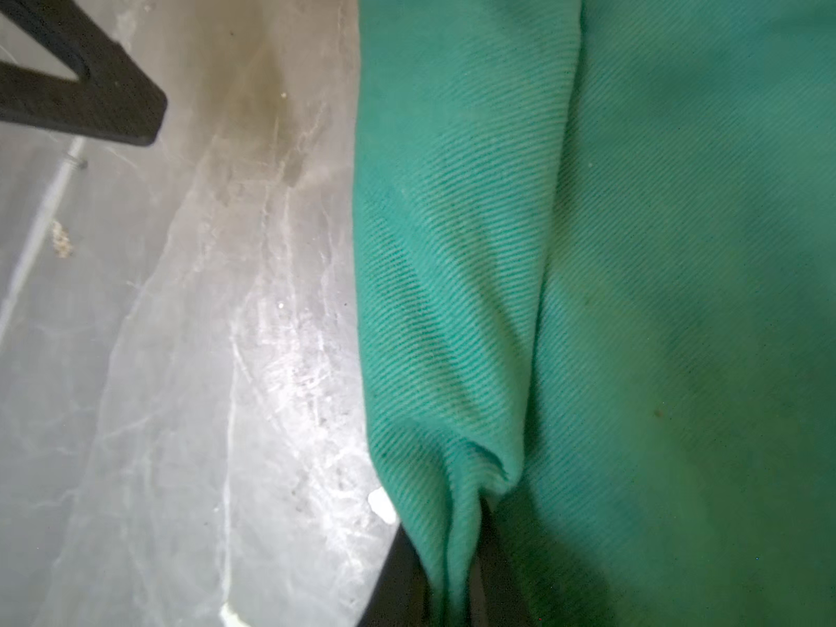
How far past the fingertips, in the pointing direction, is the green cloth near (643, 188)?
39 mm.
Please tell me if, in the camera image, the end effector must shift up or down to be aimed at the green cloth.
Up.
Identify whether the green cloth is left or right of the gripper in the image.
Right.
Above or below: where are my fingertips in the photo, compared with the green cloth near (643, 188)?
Below.
